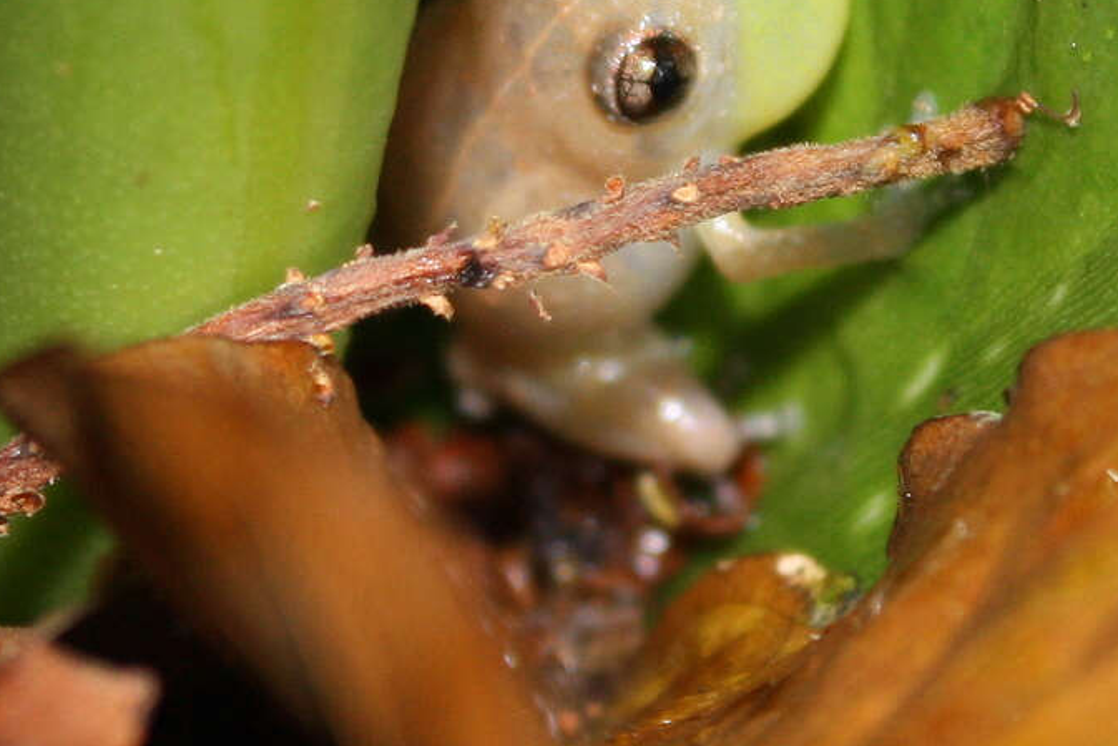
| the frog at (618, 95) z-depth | 9.1 centimetres |
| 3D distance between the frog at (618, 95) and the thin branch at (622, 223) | 1.9 centimetres |
